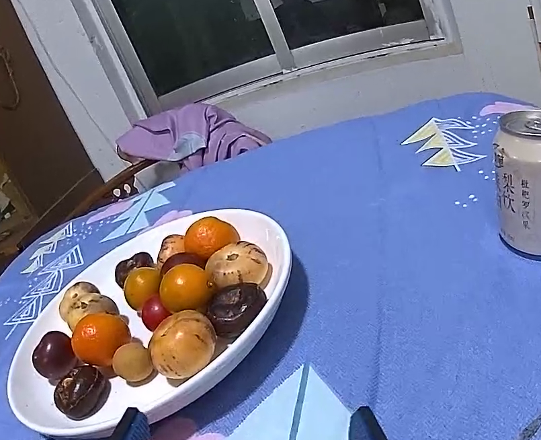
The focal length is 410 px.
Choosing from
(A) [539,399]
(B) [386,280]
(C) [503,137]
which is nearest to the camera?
(A) [539,399]

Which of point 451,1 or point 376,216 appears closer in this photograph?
point 376,216

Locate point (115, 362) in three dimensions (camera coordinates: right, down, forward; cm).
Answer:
(-10.5, 9.4, 25.4)

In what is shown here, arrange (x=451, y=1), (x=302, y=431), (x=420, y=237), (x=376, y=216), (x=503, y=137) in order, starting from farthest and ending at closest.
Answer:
(x=451, y=1) → (x=376, y=216) → (x=420, y=237) → (x=503, y=137) → (x=302, y=431)

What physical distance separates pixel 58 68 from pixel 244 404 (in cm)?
152.9

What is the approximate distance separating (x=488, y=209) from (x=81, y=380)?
1.125 ft

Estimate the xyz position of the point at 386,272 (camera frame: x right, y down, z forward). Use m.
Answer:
(0.084, 0.036, 0.291)

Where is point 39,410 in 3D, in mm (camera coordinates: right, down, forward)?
(-172, 133, 247)

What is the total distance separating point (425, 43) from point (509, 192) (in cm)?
122.0

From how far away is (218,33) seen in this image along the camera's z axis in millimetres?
1414

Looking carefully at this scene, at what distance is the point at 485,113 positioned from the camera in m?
0.472

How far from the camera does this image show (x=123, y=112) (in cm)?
143.8

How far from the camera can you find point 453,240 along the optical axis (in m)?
0.297

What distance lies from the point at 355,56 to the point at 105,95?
892mm

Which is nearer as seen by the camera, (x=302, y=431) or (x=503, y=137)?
(x=302, y=431)

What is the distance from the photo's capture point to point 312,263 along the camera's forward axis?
13.04 inches

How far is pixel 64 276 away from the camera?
0.506 metres

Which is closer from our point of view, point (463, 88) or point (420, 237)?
point (420, 237)

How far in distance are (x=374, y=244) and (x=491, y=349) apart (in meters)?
0.141

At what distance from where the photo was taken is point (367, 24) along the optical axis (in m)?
1.322

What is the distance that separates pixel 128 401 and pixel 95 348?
0.149ft

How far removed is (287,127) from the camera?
1427mm

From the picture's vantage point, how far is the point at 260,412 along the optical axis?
21.7 centimetres
